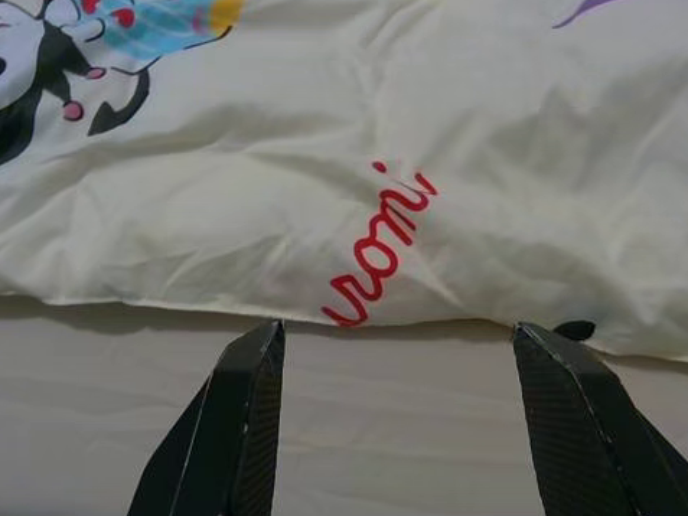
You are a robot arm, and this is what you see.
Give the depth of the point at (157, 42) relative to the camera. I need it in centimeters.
32.6 cm
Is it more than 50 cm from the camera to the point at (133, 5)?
no
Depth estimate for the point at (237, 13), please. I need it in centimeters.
33.2 cm
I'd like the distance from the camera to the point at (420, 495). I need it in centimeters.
26.0 cm
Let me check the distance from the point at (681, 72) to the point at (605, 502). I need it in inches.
9.5 in
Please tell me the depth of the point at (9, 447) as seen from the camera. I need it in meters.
0.280 m
